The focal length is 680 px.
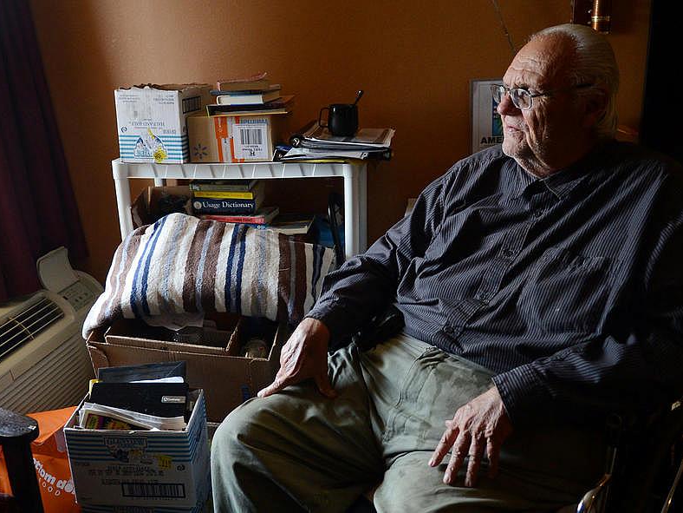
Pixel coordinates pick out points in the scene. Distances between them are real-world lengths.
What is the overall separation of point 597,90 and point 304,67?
47.8 inches

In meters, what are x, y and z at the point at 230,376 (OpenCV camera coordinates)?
(-0.31, 0.33, 1.88)

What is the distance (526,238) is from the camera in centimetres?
142

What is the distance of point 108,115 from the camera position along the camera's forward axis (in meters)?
2.47

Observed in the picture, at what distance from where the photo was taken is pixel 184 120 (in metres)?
1.99

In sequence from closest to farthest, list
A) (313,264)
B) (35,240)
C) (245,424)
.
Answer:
(245,424), (313,264), (35,240)

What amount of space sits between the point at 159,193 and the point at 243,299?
0.61 m

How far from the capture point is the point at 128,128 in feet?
6.53

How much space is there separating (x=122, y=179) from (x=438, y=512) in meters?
1.41

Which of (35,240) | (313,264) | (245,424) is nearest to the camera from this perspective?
(245,424)

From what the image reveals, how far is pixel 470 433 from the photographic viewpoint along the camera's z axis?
1.19m

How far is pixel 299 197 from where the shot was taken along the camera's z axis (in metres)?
2.49

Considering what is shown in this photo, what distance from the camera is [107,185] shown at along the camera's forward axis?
2.55 m

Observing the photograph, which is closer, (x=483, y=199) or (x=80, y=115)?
(x=483, y=199)

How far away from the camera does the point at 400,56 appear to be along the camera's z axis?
230 cm

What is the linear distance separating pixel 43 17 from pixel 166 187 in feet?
2.53

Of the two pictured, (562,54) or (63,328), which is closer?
(562,54)

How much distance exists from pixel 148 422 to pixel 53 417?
1.69 ft

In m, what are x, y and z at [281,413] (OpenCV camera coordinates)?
(-0.12, 0.31, 1.36)

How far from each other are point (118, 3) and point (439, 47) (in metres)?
1.12

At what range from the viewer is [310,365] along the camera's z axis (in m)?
1.44

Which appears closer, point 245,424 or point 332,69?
point 245,424

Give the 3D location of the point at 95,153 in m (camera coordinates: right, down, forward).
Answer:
(-0.92, -0.39, 2.52)
